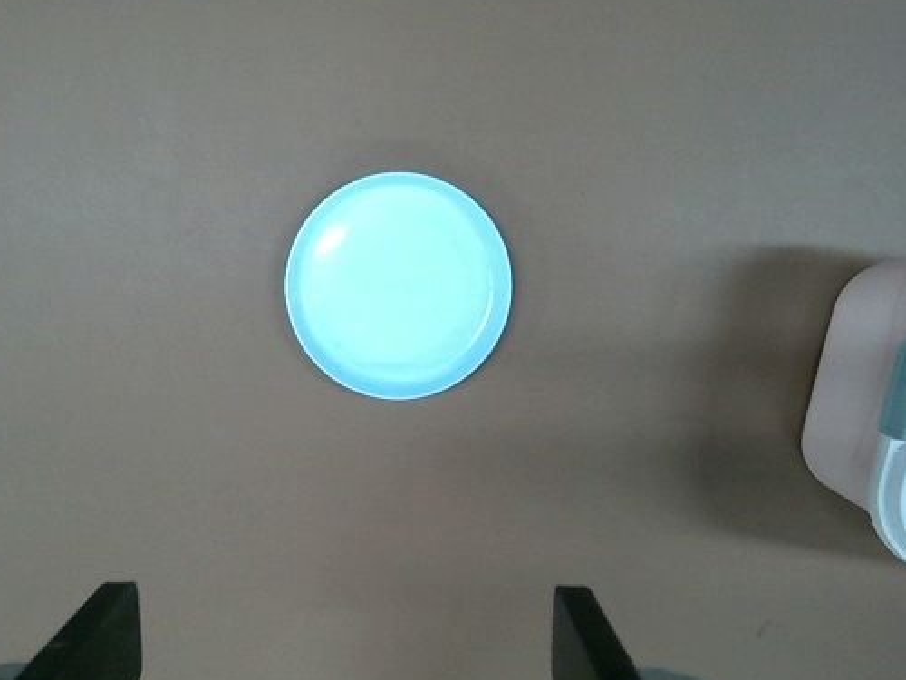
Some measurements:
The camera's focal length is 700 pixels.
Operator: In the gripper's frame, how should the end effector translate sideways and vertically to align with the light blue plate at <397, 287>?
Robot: right by 0.6 inches, up by 3.3 inches
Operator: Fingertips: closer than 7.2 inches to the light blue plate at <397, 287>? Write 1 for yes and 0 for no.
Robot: 0
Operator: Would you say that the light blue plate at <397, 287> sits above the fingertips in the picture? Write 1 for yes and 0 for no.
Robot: 1
